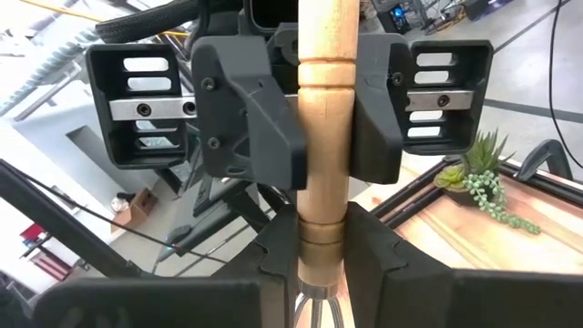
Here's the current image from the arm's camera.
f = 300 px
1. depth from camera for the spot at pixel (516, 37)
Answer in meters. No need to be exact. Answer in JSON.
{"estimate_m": 2.72}
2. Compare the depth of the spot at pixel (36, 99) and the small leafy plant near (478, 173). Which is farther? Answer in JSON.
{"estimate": "spot at pixel (36, 99)"}
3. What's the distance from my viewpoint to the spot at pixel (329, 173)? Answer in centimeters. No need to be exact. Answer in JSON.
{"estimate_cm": 9}
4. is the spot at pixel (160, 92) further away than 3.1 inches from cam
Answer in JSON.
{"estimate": true}
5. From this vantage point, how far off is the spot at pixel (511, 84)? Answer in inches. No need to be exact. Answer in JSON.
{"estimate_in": 88}
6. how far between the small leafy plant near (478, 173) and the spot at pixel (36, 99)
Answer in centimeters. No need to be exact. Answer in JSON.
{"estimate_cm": 628}
